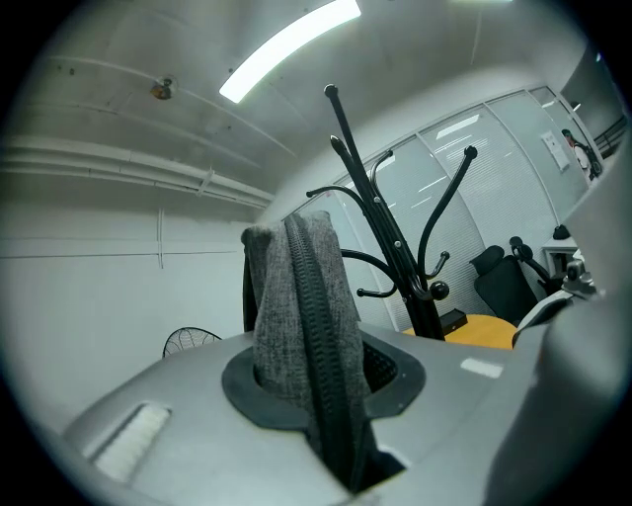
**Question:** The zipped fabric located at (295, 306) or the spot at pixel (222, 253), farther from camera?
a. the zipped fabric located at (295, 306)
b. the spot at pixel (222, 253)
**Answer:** b

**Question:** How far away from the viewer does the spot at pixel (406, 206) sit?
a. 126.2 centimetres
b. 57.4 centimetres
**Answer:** a

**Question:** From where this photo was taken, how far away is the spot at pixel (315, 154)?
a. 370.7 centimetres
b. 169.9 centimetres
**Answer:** b

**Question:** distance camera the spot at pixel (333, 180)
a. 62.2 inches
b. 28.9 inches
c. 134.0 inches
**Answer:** a

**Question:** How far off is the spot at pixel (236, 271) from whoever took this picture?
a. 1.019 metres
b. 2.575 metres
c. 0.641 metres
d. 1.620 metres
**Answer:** d

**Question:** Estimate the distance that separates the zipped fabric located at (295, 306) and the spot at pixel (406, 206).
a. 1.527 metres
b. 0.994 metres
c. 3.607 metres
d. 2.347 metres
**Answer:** a

